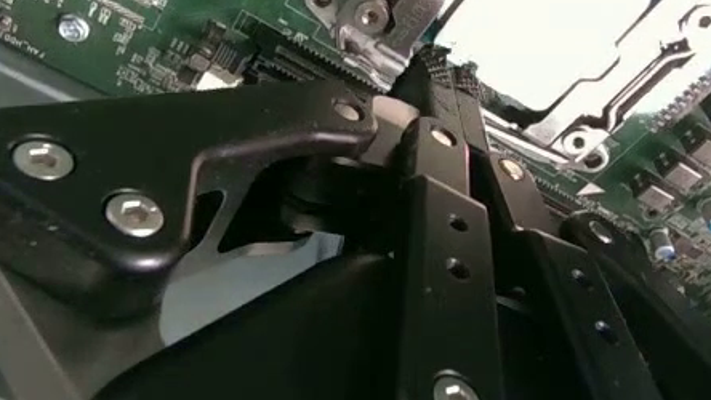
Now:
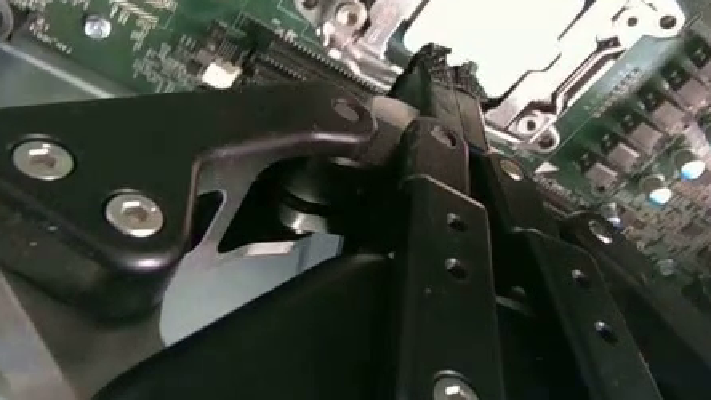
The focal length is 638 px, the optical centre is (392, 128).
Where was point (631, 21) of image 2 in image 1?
[704, 22]
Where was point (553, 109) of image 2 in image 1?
[604, 124]
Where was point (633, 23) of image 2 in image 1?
[705, 23]
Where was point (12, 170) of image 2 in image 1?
on the gripper
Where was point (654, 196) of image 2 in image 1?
out of view
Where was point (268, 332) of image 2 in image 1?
on the gripper
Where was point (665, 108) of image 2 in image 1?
out of view
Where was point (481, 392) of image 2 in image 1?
on the gripper
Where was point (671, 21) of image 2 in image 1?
out of view
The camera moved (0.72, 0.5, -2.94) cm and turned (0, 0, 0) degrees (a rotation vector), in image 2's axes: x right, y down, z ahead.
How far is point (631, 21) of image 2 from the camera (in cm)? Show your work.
Match in image 1: (704, 22)
Lens distortion: small
Without the rotation = (704, 22) rotated by (0, 0, 0) degrees = (704, 22)
Disparity in x = 704 - 631 = 73 px
Pixels from centre = 704 - 392 = 312 px
Depth = (focal length × move right - pixels from centre × move ahead) / disparity = (638 × 0.72 - 312 × (-2.94)) / 73 = (459.36 - (-917.28)) / 73 = 1376.64 / 73 = 18.9 cm
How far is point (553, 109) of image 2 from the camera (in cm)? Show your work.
Match in image 1: (604, 124)
Lens distortion: small
Without the rotation = (604, 124) rotated by (0, 0, 0) degrees = (604, 124)
Disparity in x = 604 - 553 = 51 px
Pixels from centre = 604 - 392 = 212 px
Depth = (focal length × move right - pixels from centre × move ahead) / disparity = (638 × 0.72 - 212 × (-2.94)) / 51 = (459.36 - (-623.28)) / 51 = 1082.64 / 51 = 21.2 cm
